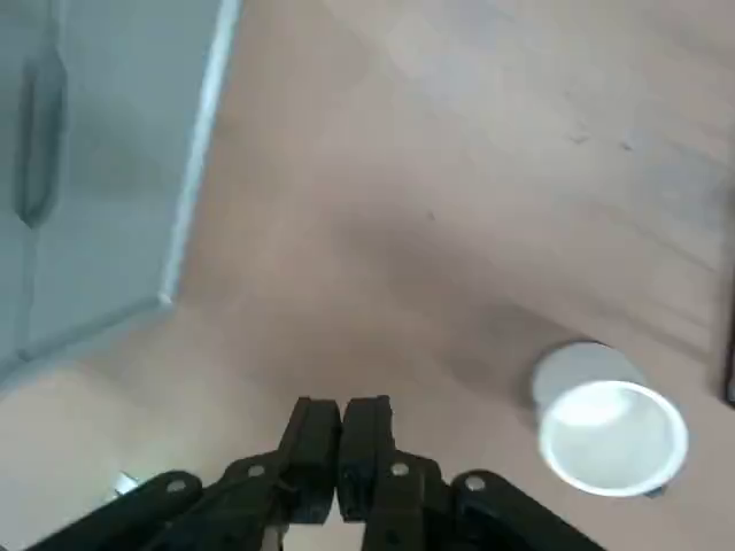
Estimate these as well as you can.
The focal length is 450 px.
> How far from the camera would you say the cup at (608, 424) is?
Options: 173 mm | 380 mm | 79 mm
380 mm
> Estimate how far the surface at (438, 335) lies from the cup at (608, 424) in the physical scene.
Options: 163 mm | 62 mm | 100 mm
163 mm
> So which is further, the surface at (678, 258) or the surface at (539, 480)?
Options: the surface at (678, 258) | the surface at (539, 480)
the surface at (539, 480)
